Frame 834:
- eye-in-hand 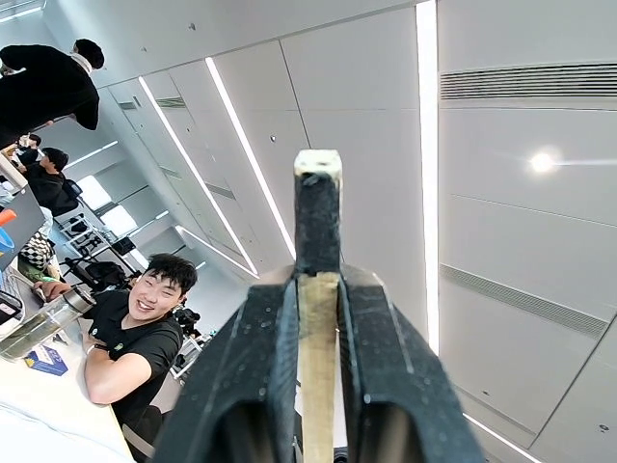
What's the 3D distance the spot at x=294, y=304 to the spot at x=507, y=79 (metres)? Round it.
about 1.9 meters

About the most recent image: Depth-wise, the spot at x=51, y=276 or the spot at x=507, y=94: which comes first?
the spot at x=51, y=276

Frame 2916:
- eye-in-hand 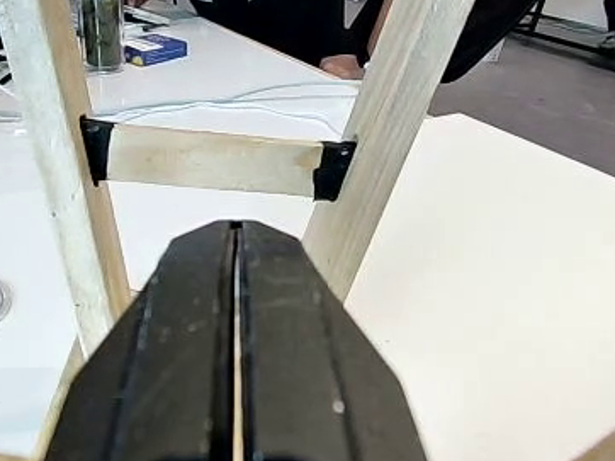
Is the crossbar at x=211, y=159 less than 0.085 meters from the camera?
no

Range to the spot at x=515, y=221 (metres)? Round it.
about 0.5 meters

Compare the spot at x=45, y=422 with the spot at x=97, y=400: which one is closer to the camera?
the spot at x=97, y=400

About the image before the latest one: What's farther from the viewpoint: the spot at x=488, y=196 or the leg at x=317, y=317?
the spot at x=488, y=196

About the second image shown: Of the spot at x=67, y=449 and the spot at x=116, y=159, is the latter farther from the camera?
yes

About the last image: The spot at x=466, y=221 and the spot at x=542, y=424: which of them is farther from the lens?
the spot at x=466, y=221

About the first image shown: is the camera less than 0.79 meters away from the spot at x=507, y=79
no

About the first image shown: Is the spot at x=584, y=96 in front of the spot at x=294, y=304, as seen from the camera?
no

